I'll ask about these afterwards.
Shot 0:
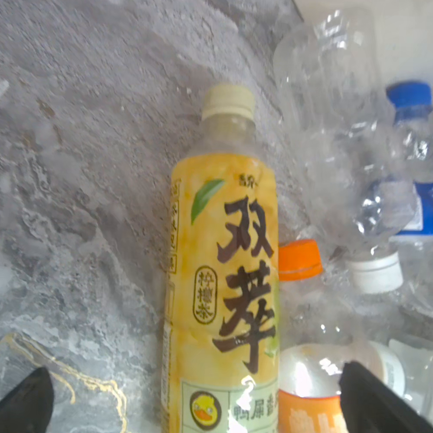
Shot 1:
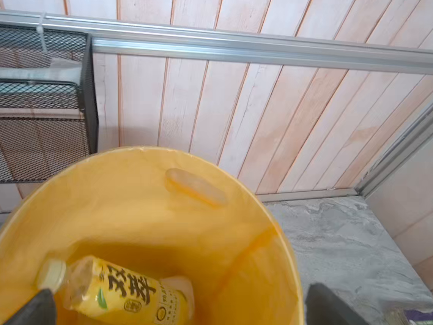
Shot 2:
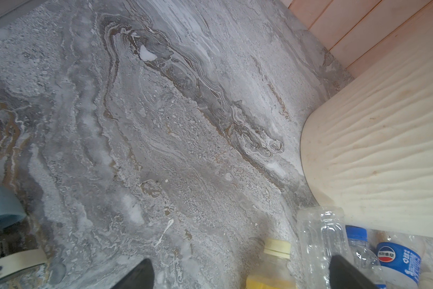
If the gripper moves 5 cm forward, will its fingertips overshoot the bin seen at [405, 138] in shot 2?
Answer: no
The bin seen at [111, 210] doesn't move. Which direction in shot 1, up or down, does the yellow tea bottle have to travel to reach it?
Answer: up
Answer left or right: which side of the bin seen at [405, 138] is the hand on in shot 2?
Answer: left
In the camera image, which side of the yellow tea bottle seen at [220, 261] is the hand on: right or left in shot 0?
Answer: left
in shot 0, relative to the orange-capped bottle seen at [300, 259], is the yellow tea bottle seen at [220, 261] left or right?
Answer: left
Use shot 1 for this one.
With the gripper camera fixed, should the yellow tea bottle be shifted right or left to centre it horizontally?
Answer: right
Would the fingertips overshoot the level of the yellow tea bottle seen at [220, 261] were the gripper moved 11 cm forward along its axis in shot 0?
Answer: yes
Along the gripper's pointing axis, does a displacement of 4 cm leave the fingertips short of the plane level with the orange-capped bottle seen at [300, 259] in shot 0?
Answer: yes
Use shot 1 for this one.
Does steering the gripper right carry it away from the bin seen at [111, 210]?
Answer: yes
